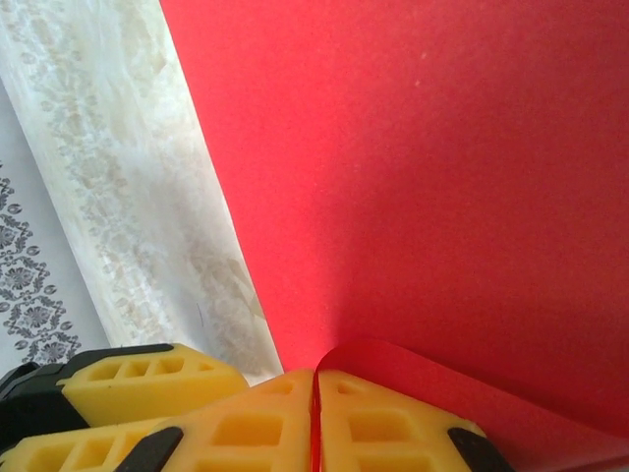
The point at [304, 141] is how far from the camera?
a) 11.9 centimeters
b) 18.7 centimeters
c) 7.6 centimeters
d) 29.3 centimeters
c)
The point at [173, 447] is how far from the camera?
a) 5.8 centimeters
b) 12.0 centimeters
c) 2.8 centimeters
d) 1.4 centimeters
a)
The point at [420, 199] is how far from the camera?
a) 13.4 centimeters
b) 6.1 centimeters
b)
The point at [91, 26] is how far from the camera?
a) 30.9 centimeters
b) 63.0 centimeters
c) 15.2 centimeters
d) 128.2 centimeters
c)
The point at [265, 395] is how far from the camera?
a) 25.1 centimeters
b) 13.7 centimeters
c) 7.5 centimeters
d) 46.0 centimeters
c)
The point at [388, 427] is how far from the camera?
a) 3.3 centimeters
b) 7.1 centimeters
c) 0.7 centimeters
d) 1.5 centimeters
b)
